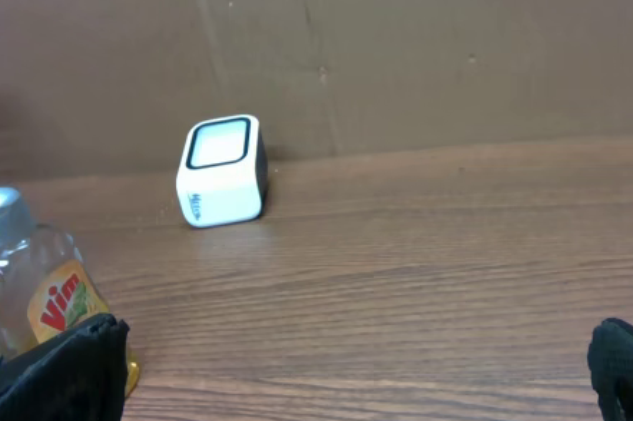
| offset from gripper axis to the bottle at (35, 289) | left by 196 millimeters; down by 103 millimeters |
